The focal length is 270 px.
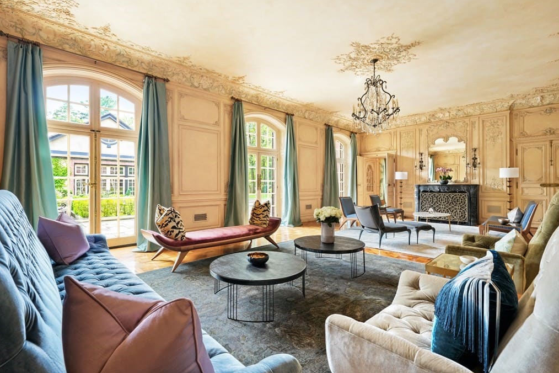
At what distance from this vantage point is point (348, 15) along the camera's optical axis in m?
3.21

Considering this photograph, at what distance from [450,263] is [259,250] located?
2523 mm

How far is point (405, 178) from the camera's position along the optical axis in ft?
24.9

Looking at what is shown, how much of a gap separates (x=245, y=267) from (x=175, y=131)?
338cm

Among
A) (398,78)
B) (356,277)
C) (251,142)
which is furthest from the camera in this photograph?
(251,142)

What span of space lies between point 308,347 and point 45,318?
1.43 metres

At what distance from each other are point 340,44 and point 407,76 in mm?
1859

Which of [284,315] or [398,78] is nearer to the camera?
[284,315]

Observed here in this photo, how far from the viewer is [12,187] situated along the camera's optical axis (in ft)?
10.6

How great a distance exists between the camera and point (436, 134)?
7.59 meters

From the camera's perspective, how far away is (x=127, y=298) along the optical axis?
0.72 metres

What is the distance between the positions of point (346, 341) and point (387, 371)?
17cm

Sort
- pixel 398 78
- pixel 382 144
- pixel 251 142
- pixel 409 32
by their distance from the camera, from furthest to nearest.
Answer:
pixel 382 144
pixel 251 142
pixel 398 78
pixel 409 32

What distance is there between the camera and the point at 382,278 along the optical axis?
2947mm

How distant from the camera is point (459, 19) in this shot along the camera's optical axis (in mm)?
3297

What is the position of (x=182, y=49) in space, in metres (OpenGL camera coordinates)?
(-1.44, 2.03, -4.03)

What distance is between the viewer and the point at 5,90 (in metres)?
3.29

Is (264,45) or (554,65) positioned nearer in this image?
(264,45)

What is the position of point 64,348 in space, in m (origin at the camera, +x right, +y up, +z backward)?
(-0.48, -0.37, -0.61)

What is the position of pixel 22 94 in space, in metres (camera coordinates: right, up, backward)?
(-3.13, 1.12, -3.28)

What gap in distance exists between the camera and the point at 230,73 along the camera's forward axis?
4901mm

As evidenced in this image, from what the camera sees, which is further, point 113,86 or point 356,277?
point 113,86

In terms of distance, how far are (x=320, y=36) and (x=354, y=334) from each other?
3708 mm
